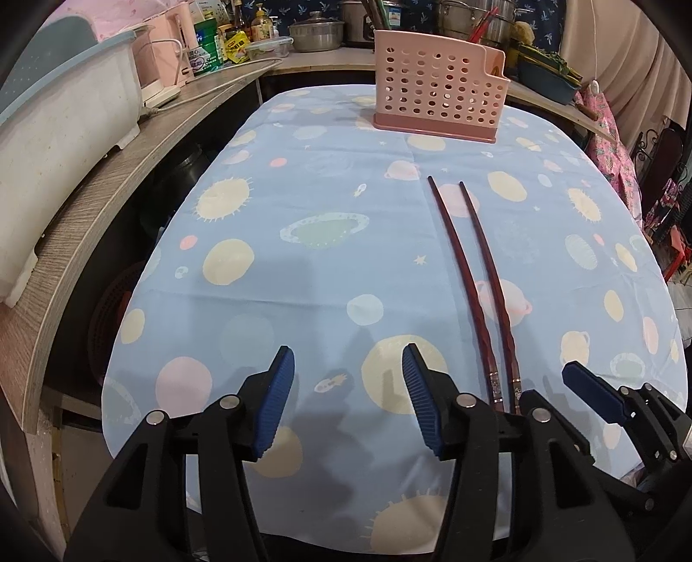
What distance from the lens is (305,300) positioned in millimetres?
186

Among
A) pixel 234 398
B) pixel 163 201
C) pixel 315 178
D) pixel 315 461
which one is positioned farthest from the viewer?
pixel 163 201

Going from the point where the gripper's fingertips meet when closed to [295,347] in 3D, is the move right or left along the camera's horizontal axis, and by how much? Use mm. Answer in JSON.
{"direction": "left", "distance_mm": 33}

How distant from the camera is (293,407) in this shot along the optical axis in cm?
14.6

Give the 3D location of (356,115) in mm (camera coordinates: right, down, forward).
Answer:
(14, -255, 354)

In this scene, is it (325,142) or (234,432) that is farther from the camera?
(325,142)

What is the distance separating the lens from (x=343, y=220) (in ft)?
0.742

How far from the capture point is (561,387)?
13.7 centimetres

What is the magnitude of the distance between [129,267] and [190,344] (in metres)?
0.461

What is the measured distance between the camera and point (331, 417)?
0.142 metres

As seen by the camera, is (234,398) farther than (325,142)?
No

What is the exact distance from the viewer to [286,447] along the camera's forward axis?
13.2cm

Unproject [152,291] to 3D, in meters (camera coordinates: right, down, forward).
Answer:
(-0.176, 0.010, 0.194)

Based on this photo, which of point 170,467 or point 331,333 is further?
point 331,333

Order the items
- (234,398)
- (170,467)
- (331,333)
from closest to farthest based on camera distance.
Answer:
(170,467), (234,398), (331,333)

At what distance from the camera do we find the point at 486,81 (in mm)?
237

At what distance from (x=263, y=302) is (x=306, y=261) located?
46 mm

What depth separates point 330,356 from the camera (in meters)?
0.164

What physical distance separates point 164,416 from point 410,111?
38.5 centimetres

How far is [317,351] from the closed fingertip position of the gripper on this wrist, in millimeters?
41

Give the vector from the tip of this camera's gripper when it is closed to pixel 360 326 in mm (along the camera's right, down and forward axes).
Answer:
(9, -4, 44)

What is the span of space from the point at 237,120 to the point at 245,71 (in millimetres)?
150

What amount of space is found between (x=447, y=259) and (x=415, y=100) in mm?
237

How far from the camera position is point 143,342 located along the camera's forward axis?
0.549 feet

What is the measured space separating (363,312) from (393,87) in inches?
11.40

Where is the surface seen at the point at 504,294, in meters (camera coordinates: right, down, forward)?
(0.122, 0.011, 0.181)

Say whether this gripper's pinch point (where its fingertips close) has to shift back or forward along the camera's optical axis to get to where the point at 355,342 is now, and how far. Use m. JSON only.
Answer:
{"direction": "forward", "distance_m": 0.038}
